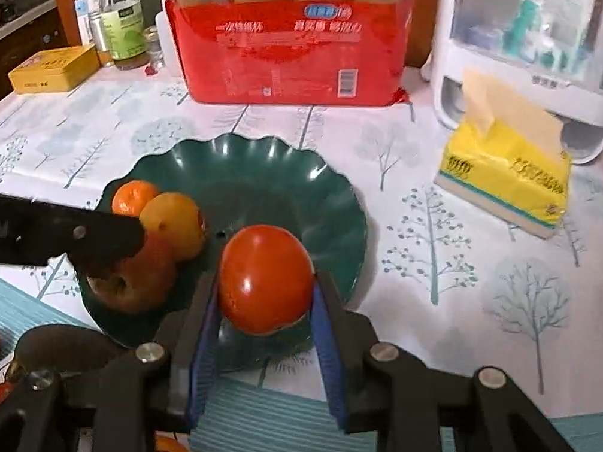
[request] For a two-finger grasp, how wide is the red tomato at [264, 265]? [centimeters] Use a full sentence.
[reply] Width-wise, the red tomato at [264, 265] comes in at 2.9 centimeters.
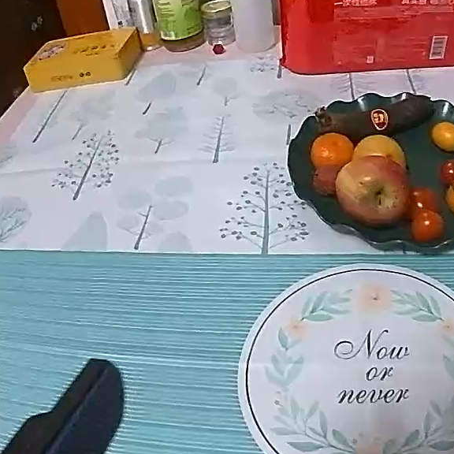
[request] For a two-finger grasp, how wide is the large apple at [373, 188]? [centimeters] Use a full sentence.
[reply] Width-wise, the large apple at [373, 188] comes in at 6.4 centimeters.
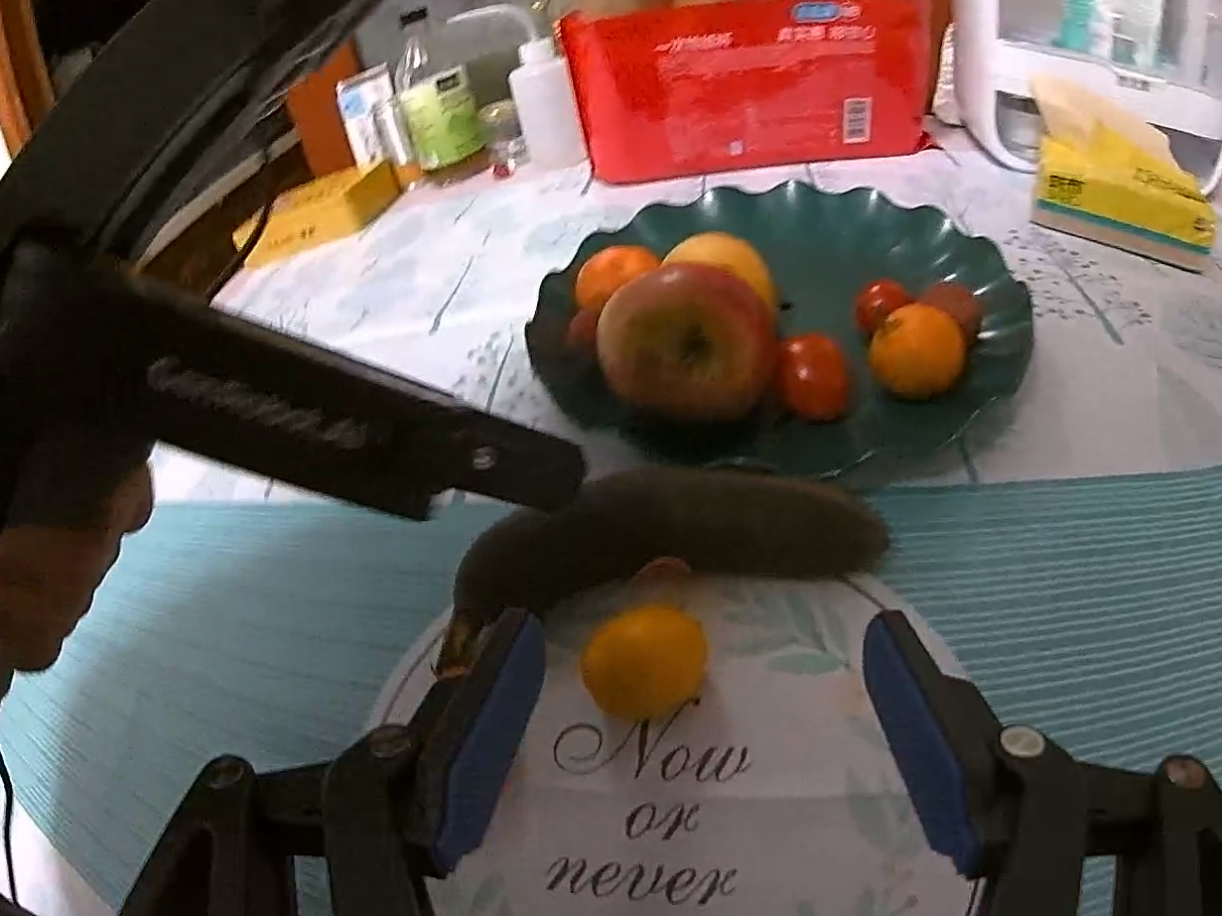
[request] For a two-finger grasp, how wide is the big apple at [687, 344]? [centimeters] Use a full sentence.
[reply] Width-wise, the big apple at [687, 344] comes in at 6.3 centimeters.
